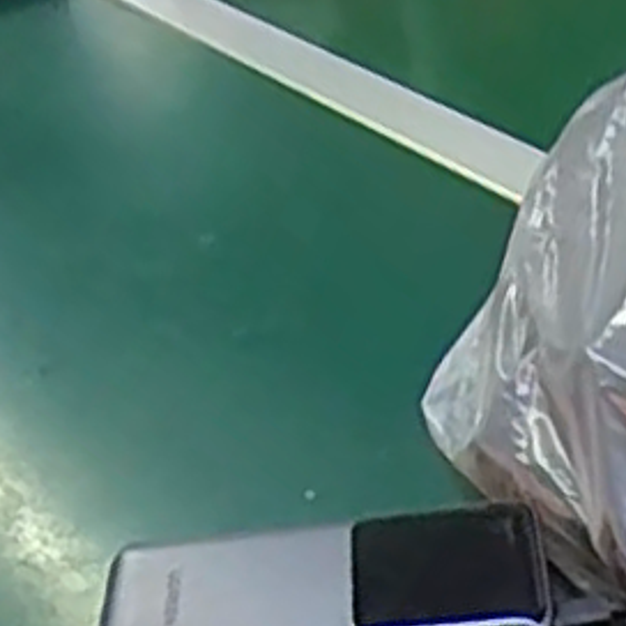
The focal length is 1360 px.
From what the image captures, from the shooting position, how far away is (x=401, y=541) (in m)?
0.408

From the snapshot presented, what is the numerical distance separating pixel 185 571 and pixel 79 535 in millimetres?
113

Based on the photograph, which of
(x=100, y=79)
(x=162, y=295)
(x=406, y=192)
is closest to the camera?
(x=162, y=295)

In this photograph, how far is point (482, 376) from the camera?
1.631ft

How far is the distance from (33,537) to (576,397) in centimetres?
21.4

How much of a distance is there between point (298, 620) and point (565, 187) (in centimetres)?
22.6

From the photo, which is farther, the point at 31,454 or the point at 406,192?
the point at 406,192

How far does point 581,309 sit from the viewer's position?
1.469 feet

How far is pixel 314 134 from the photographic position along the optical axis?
0.744m

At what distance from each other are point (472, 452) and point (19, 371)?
0.220m

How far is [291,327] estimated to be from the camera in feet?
1.928

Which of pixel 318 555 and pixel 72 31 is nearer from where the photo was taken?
pixel 318 555

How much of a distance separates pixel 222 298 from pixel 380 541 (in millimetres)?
220

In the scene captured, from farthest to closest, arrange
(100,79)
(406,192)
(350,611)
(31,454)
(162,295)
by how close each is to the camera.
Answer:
(100,79), (406,192), (162,295), (31,454), (350,611)

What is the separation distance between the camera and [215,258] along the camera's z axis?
2.103ft

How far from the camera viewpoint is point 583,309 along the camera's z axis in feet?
1.464

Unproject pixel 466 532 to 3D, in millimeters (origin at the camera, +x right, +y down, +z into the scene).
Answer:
(45, 65, 403)

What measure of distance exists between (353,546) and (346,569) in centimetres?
1.0

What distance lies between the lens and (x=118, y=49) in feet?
2.903

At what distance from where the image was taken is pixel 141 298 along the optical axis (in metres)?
0.618

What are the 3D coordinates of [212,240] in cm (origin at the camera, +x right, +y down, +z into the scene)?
(-4.8, -3.5, 66.2)

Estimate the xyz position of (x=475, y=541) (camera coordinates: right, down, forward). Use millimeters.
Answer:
(48, 68, 400)

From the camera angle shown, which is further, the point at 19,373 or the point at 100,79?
the point at 100,79
